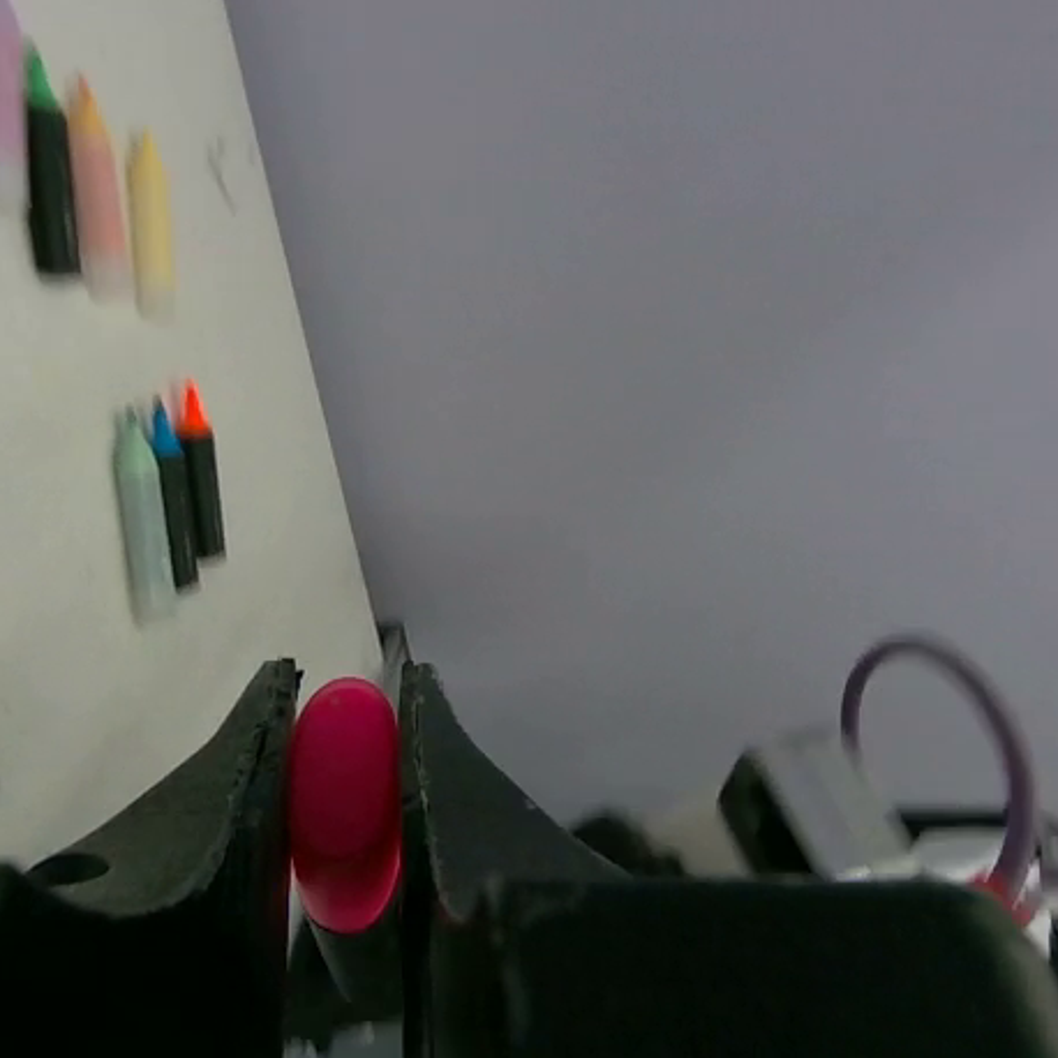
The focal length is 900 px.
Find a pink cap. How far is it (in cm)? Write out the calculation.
Pixel: (343, 802)
Endpoints: (345, 677), (345, 934)
Size in pixels = 934 - 677 = 257 px
Real size ~ 3.3 cm
Distance from the camera = focal length * real size / size in pixels = 900 * 3.3 / 257 = 11.6 cm
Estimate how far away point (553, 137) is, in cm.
67.7
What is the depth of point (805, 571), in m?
0.782
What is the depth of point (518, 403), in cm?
76.7
